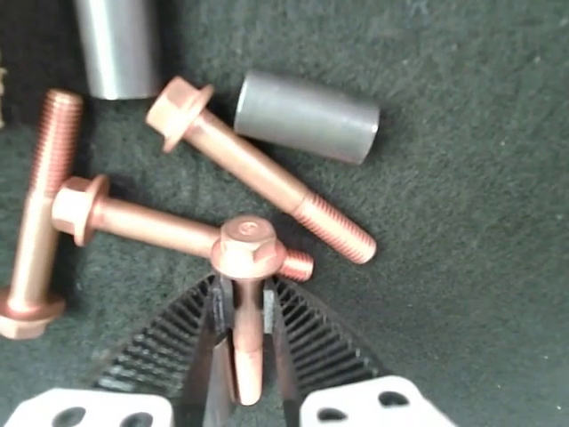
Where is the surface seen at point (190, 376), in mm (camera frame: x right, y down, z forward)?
(-20, 34, 84)

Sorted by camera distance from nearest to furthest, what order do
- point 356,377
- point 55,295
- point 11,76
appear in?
point 356,377 → point 11,76 → point 55,295

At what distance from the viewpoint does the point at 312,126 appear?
10.2cm

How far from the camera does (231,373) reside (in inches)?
5.43

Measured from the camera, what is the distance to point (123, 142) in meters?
0.11

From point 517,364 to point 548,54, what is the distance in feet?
0.39

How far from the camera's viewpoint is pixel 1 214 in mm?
118

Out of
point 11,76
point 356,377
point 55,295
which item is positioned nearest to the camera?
point 356,377

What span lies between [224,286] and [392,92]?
0.07 meters

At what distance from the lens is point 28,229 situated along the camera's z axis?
0.373 feet

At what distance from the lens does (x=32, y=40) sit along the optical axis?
0.10 m

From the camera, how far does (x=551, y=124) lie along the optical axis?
0.364ft

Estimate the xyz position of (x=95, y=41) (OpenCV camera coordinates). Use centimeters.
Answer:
(-4.3, -3.9, 9.1)

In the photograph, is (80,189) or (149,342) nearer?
(149,342)

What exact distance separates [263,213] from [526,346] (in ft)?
0.38

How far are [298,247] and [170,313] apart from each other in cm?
4.8

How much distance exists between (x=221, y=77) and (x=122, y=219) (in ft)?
0.16

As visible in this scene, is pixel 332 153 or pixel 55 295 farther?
pixel 55 295

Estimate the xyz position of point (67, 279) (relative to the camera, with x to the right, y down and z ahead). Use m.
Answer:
(-0.071, 0.022, 0.132)

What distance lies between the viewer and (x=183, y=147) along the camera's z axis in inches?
4.47

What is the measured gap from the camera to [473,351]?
15.7cm

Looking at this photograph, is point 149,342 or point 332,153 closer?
point 149,342

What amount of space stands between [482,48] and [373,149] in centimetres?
3.6
